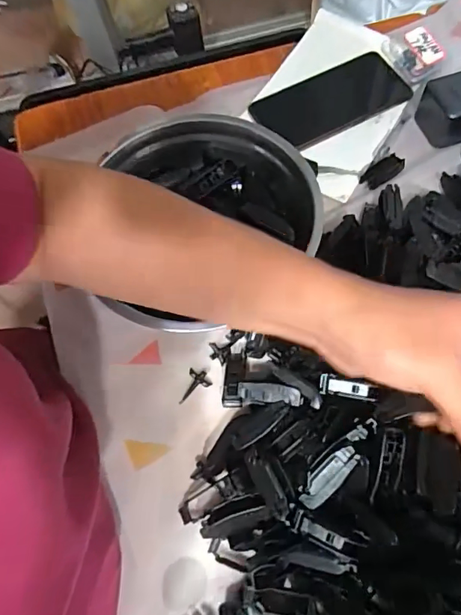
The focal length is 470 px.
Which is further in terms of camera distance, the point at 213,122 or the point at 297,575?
the point at 213,122

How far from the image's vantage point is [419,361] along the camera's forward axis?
0.691 ft

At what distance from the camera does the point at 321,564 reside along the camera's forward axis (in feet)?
1.02

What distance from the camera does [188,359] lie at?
15.68 inches

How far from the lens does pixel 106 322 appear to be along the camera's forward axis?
16.56 inches

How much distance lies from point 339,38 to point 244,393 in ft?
1.29

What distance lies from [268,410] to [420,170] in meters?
0.28

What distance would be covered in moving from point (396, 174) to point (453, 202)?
62 millimetres

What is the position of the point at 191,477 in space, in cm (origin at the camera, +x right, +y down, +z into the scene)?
(-2.8, 12.9, 37.2)

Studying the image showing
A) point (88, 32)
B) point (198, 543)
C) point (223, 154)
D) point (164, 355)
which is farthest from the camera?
point (88, 32)

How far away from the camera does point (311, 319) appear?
23.8 centimetres

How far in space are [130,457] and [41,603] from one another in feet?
0.48

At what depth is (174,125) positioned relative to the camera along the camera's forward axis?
0.43 meters

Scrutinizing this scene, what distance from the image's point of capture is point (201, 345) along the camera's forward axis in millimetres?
400

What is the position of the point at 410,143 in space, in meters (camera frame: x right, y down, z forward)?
(0.188, -0.172, 0.460)

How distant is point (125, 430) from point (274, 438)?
11.7cm

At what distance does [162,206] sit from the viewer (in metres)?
0.29

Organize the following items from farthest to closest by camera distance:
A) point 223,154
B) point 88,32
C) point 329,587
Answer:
point 88,32
point 223,154
point 329,587

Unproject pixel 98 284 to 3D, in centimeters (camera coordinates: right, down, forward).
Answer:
(-8.4, -1.5, 31.6)

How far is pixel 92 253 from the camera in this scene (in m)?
0.30

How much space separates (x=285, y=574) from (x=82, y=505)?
0.14 m

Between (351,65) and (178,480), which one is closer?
(178,480)

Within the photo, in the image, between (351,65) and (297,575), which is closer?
(297,575)
